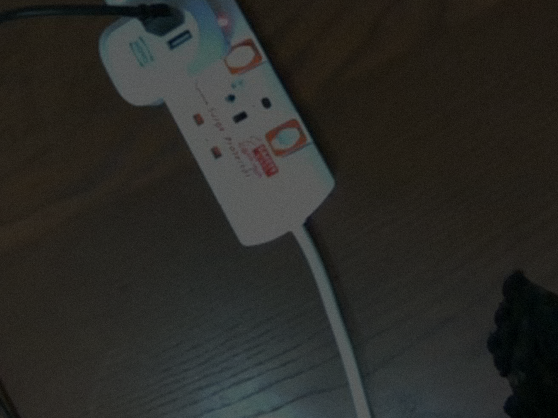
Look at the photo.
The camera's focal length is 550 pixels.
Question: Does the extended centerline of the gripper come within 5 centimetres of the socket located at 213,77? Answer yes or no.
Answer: yes

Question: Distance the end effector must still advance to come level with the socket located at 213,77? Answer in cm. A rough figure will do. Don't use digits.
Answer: twenty-four centimetres

